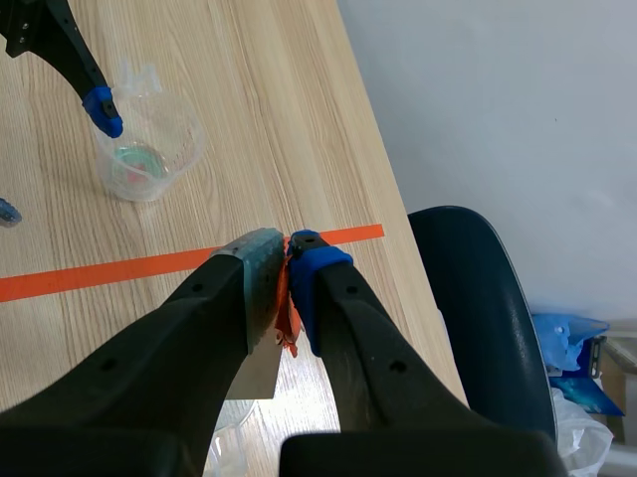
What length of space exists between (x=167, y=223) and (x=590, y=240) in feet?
4.636

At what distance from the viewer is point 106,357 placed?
0.210ft

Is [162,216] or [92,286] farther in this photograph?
[162,216]

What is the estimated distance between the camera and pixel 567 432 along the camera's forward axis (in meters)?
1.619

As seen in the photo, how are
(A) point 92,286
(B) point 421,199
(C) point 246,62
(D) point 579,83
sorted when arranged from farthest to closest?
(B) point 421,199 > (D) point 579,83 > (C) point 246,62 > (A) point 92,286

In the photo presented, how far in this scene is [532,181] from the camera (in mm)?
1160

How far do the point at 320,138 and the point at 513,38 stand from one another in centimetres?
56.7

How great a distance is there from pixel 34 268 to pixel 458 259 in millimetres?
545

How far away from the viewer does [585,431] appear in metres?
1.609

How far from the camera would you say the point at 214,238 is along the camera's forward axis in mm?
435

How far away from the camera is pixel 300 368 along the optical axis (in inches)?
17.65

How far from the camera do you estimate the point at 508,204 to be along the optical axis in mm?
1272

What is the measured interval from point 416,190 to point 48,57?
3.909 feet

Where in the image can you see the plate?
(258, 373)

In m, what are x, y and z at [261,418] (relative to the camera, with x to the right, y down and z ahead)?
(-0.067, 0.193, 0.410)

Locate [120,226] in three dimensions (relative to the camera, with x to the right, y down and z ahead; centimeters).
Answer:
(-20.2, -1.0, 38.5)

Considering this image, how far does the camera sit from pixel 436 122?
42.02 inches

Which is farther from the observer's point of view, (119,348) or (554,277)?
(554,277)
